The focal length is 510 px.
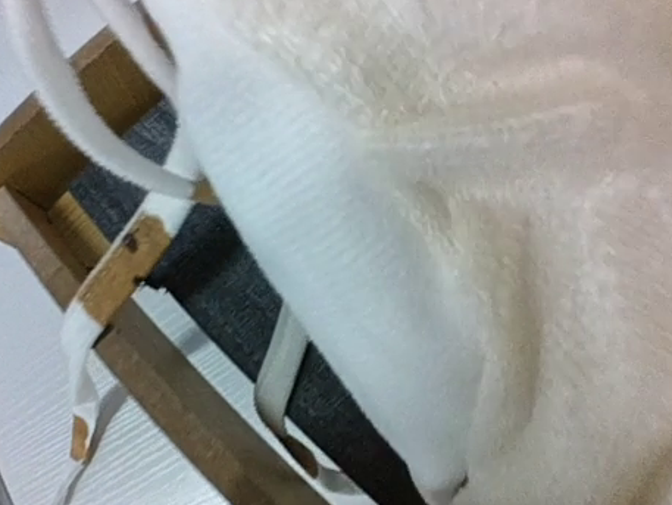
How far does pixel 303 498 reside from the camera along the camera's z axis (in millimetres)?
116

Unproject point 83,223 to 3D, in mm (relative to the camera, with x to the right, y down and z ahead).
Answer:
(-83, -11, 152)

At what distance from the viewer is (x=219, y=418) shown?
123mm

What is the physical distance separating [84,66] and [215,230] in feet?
0.224

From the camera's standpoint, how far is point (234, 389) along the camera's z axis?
21.2cm

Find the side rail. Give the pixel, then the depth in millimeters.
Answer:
(209, 433), 113 millimeters

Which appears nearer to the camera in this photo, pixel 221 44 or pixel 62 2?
pixel 221 44

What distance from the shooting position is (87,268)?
0.143 meters

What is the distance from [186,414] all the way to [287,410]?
0.031 metres

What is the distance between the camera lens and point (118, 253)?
0.380ft

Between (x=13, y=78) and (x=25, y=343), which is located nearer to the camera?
(x=25, y=343)

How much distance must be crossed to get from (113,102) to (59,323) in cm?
13.0

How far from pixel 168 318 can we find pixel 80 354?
0.105 m

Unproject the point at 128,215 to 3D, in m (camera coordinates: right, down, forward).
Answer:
(-0.066, -0.012, 0.151)

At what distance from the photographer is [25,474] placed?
8.03 inches

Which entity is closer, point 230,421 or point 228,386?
point 230,421

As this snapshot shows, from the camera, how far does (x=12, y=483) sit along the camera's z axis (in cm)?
20.3

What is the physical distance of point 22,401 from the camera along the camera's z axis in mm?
216
